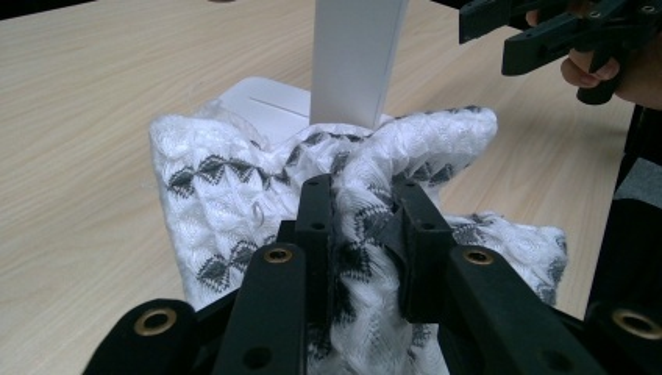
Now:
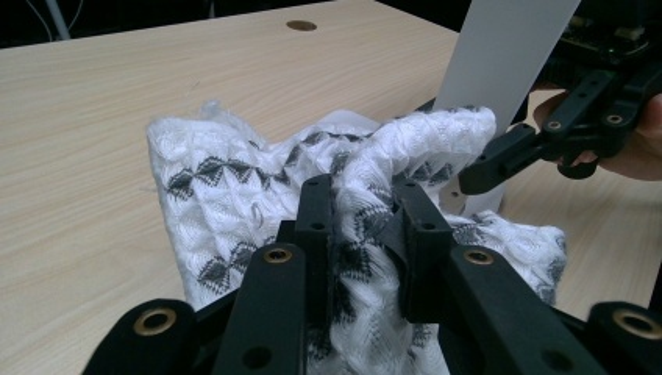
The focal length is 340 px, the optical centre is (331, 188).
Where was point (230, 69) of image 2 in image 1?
[132, 56]
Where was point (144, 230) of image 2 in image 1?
[2, 275]
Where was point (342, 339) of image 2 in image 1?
moved
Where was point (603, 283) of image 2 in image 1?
hidden
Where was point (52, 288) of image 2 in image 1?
out of view
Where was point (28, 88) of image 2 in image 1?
out of view
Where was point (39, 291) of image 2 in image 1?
out of view
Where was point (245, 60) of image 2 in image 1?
[152, 43]
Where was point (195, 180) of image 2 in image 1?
moved
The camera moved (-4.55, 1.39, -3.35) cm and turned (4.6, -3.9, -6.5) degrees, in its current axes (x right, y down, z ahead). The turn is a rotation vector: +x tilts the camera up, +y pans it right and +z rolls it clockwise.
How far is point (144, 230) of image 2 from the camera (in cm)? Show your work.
Same point in image 1: (2, 275)
Lens distortion: small
Corrected for the turn = (2, 275) rotated by (-4.6, 3.9, 6.5) degrees = (30, 263)
Disparity in x = 30 - 144 = -114 px
Pixels from centre = 30 - 331 = -301 px
Depth = (focal length · move right - pixels from centre · move ahead) / disparity = (340 · (-4.55) - (-301) · (-3.35)) / (-114) = (-1547 - 1008.35) / (-114) = -2555.35 / (-114) = 22.4 cm
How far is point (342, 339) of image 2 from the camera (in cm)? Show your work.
Same point in image 1: it moved, so can't triangulate
Depth by eye ≈ 8.2 cm
